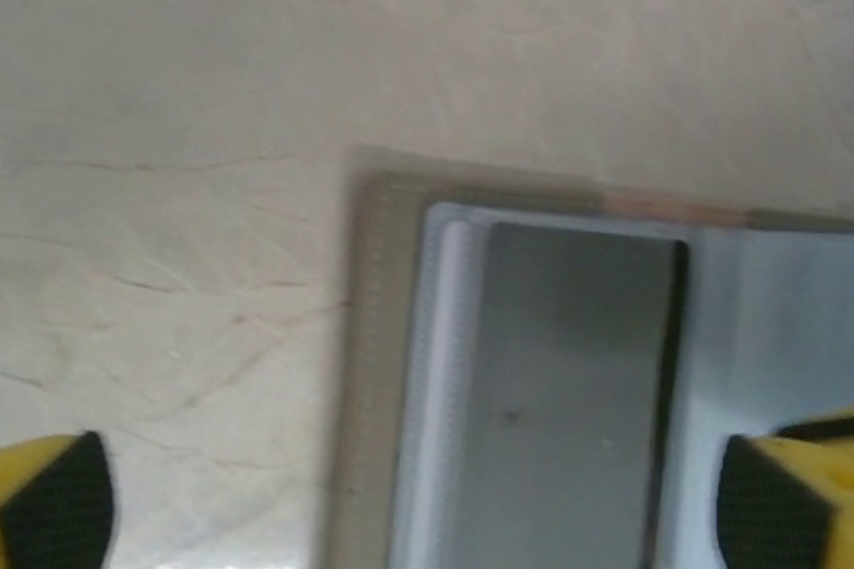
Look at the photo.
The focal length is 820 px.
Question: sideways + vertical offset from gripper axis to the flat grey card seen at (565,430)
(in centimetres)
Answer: 3.4 centimetres to the right; 5.6 centimetres down

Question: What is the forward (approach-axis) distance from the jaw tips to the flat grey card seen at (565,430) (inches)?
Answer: ~2.6 inches

